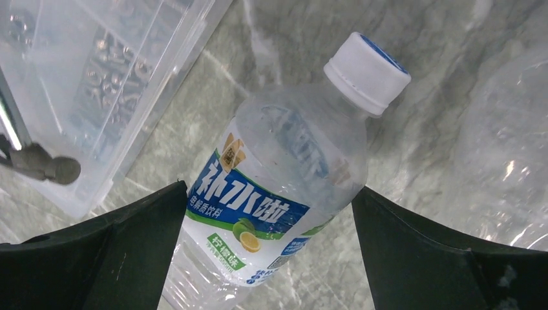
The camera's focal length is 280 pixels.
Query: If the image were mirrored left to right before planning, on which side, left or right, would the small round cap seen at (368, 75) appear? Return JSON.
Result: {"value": "left"}
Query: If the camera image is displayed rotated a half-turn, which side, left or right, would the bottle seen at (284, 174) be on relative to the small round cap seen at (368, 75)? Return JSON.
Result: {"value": "right"}
